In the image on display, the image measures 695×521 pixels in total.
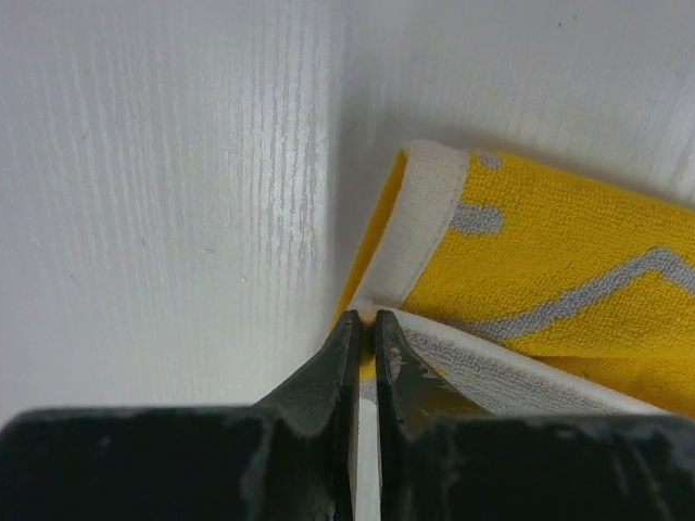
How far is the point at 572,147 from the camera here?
0.138m

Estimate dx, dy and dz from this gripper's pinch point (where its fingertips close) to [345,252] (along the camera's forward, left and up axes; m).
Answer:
(0.011, 0.007, 0.022)

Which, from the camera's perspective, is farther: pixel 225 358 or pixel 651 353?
pixel 225 358

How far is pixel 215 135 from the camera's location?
0.475 ft

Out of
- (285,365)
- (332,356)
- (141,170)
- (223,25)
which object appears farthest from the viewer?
(285,365)

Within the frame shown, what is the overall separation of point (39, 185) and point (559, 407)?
191 mm

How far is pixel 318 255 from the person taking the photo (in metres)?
0.161

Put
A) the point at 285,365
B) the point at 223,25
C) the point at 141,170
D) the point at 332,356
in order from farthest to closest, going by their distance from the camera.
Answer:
the point at 285,365
the point at 141,170
the point at 223,25
the point at 332,356

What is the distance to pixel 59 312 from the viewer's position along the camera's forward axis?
179 millimetres

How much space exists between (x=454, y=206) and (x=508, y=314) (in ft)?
0.142

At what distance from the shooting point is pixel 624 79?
0.129 m

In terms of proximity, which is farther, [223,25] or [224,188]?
[224,188]

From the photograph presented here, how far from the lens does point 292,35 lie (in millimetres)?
130

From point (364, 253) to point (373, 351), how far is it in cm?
5.1

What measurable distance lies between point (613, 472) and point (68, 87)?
163 millimetres

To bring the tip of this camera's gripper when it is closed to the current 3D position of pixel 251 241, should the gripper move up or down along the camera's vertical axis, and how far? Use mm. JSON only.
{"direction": "up", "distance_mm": 25}

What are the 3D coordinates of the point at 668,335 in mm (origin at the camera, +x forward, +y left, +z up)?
(149, -107, -25)

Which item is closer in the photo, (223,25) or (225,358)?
(223,25)

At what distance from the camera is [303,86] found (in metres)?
0.136

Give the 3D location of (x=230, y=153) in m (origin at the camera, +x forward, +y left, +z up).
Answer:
(0.147, 0.036, 0.033)

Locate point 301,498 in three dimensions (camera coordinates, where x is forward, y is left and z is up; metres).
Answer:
(0.044, 0.004, -0.022)

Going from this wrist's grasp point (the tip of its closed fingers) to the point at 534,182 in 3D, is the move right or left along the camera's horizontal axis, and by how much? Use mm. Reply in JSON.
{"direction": "right", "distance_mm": 48}

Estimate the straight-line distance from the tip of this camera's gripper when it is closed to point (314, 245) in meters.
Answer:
0.032

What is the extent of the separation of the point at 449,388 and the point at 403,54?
9.3 cm

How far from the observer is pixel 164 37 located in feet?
0.436

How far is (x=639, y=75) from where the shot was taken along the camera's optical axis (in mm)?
128

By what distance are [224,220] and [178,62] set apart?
0.049 m
